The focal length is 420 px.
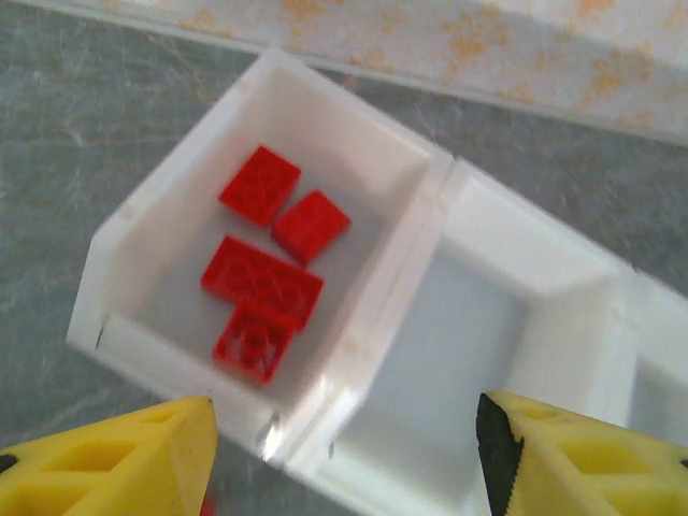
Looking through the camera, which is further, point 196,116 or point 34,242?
point 196,116

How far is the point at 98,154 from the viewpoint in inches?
10.57

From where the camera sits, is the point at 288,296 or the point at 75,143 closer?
the point at 288,296

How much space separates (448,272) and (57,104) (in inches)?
11.17

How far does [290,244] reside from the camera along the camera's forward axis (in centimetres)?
26.0

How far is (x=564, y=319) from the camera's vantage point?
0.256 meters

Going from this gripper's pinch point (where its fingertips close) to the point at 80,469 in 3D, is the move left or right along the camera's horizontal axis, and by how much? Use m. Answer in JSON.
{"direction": "left", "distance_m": 0.045}

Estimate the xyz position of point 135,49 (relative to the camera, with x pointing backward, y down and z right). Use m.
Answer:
(-0.302, -0.151, -0.146)

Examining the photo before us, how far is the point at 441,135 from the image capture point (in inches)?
13.57

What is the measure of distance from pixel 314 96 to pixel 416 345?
16.4cm

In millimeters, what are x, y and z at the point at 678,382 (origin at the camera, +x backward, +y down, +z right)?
(-289, 85, 235)

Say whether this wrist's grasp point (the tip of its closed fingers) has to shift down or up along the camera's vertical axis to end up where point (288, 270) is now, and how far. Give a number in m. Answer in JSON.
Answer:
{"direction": "up", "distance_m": 0.029}

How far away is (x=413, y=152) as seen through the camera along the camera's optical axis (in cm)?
23.4

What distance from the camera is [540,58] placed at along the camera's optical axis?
0.364 metres

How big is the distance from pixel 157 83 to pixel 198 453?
28.5cm

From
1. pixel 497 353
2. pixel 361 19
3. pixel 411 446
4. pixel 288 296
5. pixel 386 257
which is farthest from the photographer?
pixel 361 19

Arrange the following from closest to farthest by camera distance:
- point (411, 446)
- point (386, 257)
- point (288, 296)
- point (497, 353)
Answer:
point (386, 257) → point (288, 296) → point (411, 446) → point (497, 353)

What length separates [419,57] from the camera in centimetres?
36.5

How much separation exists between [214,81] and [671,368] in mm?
378

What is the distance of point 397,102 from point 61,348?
0.290 metres

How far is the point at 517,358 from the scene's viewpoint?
283mm

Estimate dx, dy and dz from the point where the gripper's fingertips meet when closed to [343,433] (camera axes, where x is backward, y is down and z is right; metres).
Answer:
(-0.149, 0.066, 0.002)

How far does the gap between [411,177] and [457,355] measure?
0.394ft

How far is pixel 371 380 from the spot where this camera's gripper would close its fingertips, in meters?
0.090

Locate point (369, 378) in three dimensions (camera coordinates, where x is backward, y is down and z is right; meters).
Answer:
(-0.181, 0.051, 0.013)

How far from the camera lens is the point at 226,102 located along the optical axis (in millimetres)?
212
